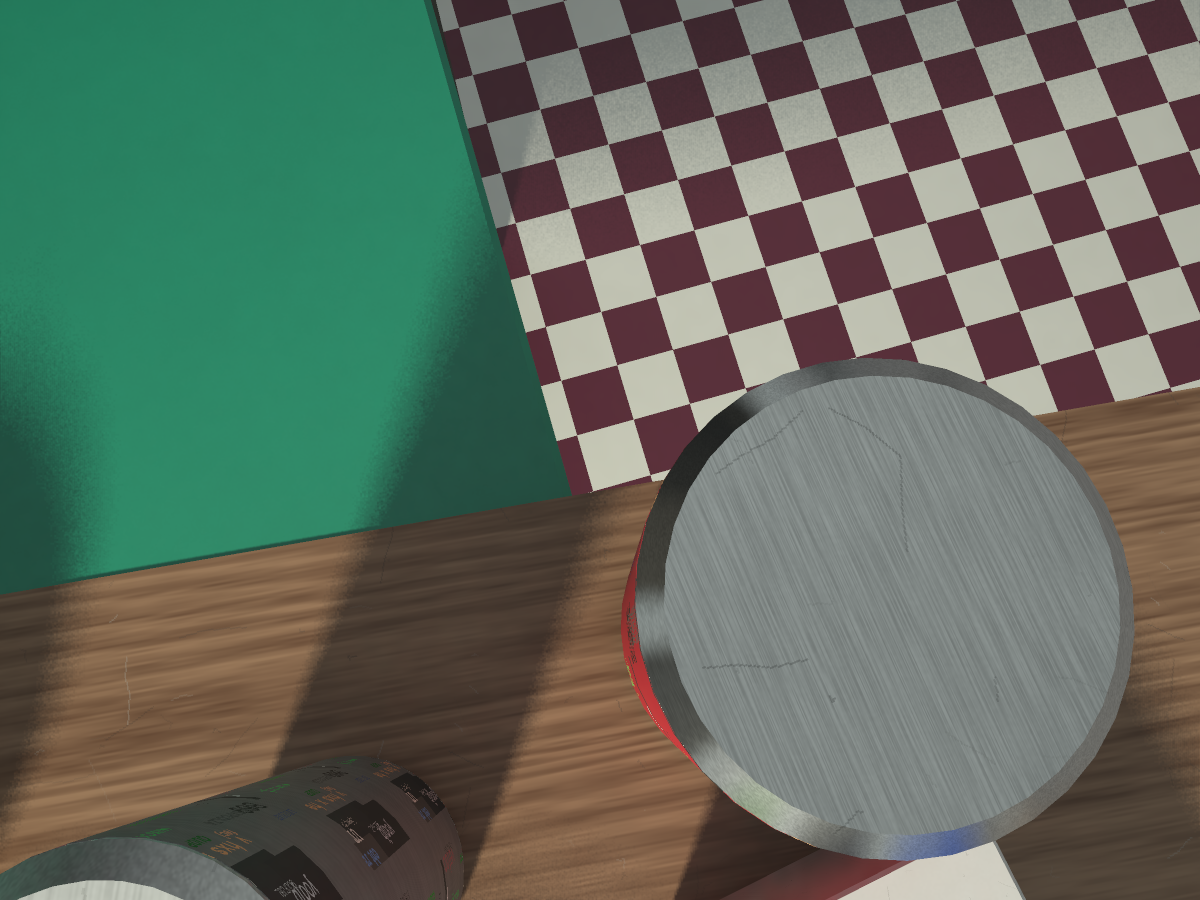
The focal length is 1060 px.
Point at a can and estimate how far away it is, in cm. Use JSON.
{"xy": [881, 610], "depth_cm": 15.4}
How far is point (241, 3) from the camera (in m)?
0.297
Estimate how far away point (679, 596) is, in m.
0.154
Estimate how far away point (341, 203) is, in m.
0.285
